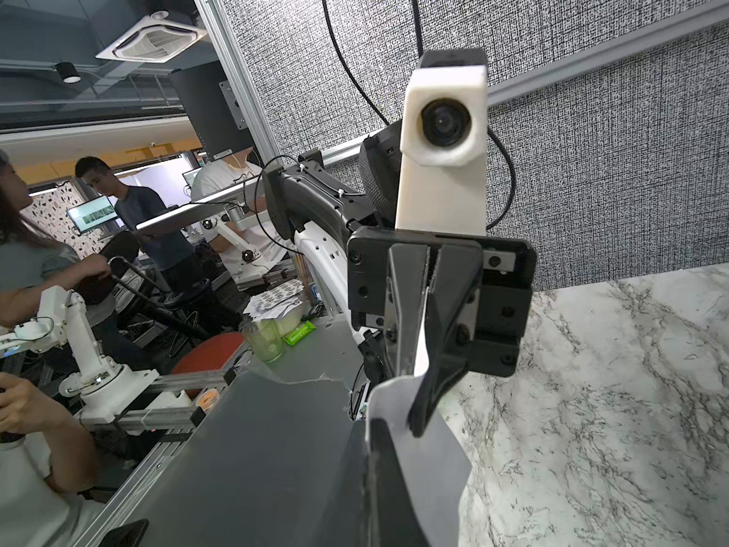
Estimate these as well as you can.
1. From this vantage point, how far off is the spot at [494, 444] in millimeters? No need to be exact. Return JSON.
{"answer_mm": 432}
2. need distance the spot at [494, 444] to the spot at [648, 204]
[millimeters] No need to be exact. Return JSON.
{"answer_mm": 561}
3. Tell me the distance from the viewpoint to the spot at [471, 170]. [millimeters] No need to be exact. Return JSON.
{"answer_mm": 137}
4. Does the gap between the lens and the spot at [648, 204] exceed 400 mm? Return JSON.
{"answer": true}
5. What is the depth value of the spot at [722, 514] in millimeters? No need to be exact. Return JSON.
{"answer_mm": 296}
